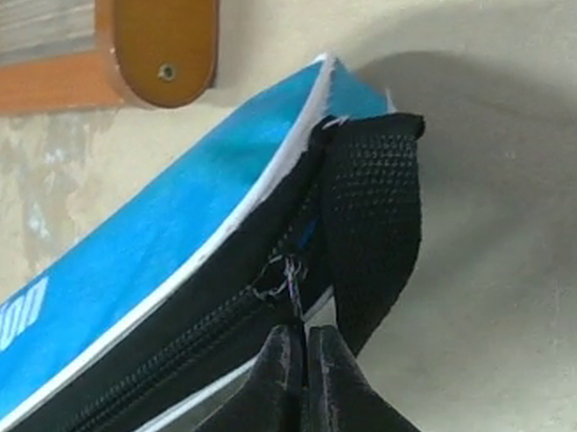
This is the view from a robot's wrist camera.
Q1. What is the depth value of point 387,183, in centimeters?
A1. 15.3

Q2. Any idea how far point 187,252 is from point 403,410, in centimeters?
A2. 8.8

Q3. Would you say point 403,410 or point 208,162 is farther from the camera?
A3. point 403,410

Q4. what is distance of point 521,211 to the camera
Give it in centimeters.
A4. 18.5

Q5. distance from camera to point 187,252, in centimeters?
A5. 15.9

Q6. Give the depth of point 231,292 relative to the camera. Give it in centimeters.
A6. 15.5

